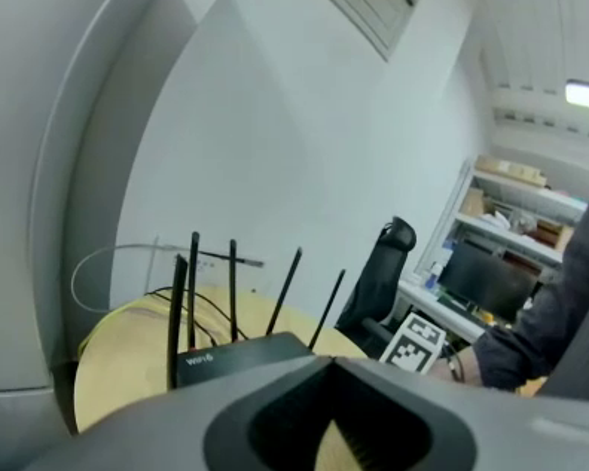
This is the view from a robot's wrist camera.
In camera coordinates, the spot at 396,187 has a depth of 868 millimetres.
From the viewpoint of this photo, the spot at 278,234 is 686 millimetres away.
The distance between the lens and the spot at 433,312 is 1279 millimetres.
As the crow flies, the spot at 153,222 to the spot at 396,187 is 853 millimetres.
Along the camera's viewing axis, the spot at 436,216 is 1623 millimetres out.
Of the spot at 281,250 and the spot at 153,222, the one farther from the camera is the spot at 281,250.
